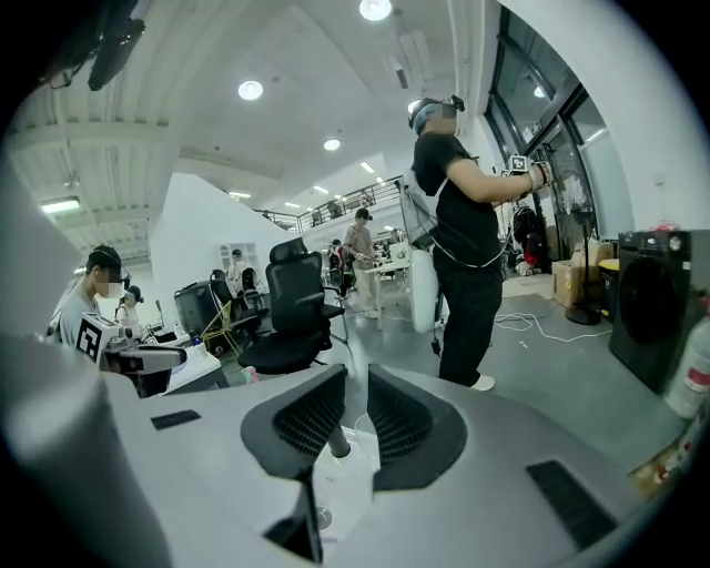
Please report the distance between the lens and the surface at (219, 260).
2.87 metres
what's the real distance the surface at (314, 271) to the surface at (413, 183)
0.86 metres
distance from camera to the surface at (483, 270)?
0.56 metres
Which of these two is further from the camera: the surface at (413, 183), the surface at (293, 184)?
the surface at (293, 184)
